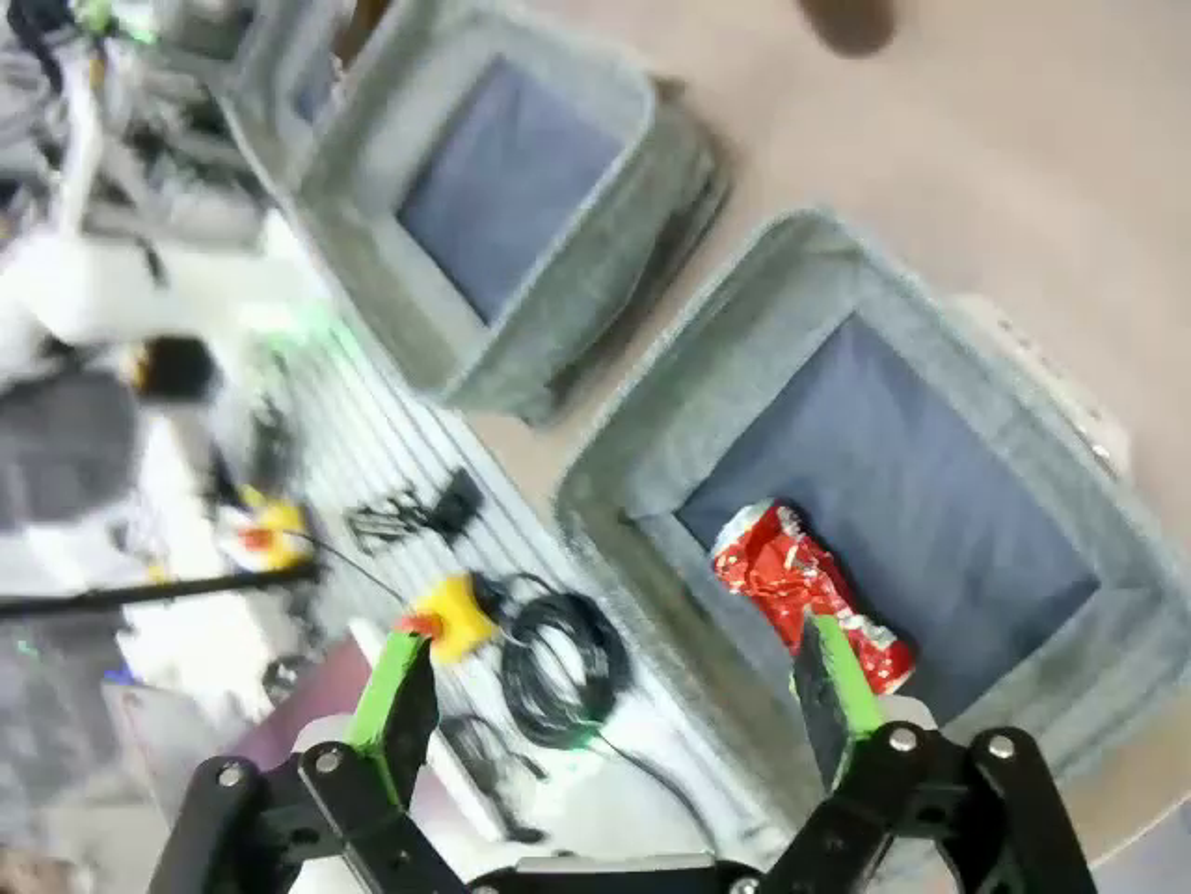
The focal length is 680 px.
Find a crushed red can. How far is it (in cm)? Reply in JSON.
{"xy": [767, 559], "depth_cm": 34.0}
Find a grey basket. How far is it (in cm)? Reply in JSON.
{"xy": [486, 256], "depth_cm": 49.2}
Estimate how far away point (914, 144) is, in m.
0.320
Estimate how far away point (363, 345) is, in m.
0.807
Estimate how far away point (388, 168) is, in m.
0.522
